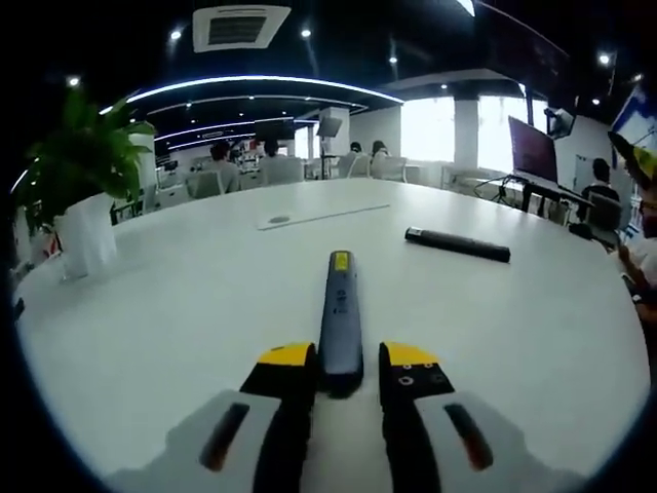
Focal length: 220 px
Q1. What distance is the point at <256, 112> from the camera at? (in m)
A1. 5.21

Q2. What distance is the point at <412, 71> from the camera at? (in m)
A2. 3.14

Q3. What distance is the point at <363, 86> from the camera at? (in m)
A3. 4.05

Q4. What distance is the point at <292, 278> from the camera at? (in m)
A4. 0.21

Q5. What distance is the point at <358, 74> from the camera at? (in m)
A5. 3.53

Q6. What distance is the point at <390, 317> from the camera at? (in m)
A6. 0.15

